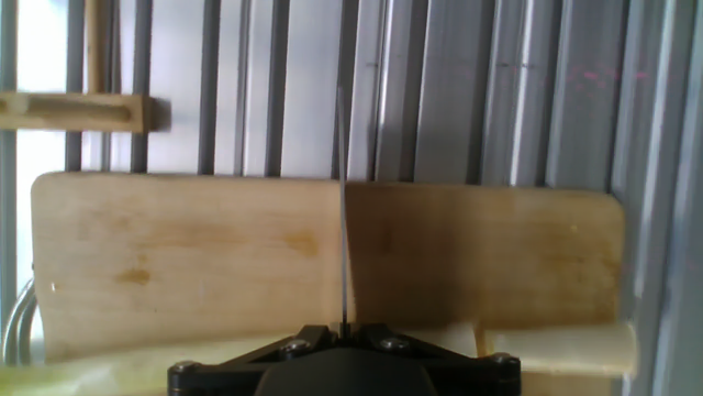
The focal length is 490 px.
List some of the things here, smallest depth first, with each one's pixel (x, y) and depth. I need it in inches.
- long pale green vegetable: [143, 371]; 10.5 in
- wooden tool: [97, 110]; 10.5 in
- wooden cutting board: [122, 261]; 11.1 in

